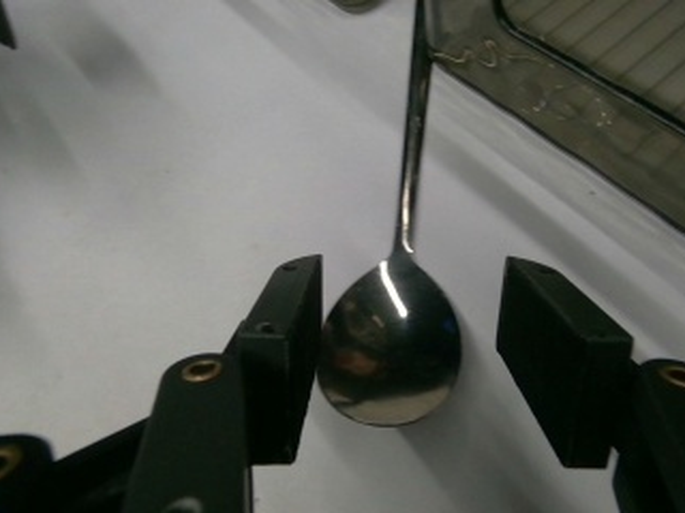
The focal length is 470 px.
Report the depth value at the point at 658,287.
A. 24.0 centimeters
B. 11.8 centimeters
B

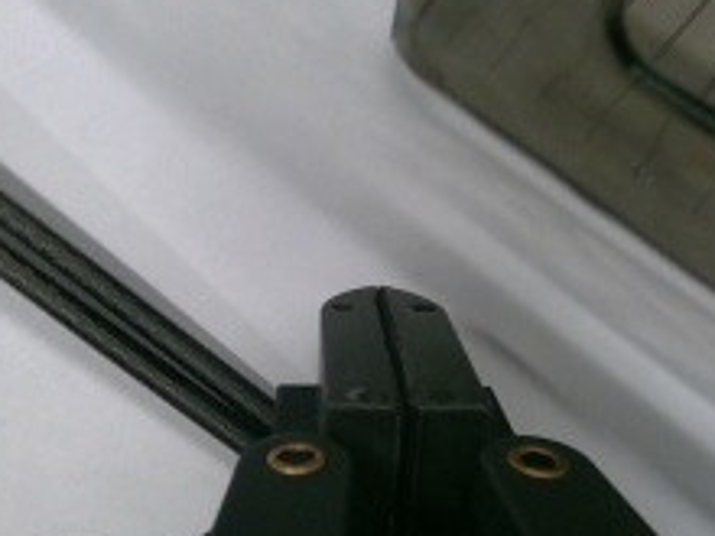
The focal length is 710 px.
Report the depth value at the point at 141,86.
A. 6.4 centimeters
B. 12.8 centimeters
B

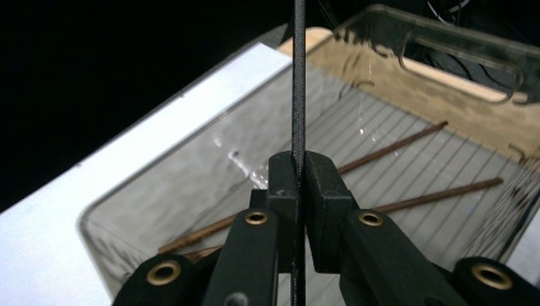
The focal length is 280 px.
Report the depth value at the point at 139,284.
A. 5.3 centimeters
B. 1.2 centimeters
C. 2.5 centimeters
A

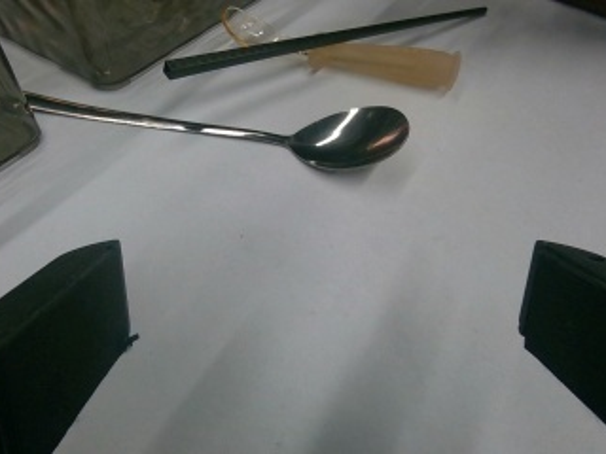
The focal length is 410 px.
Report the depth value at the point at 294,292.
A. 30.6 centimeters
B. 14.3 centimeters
B

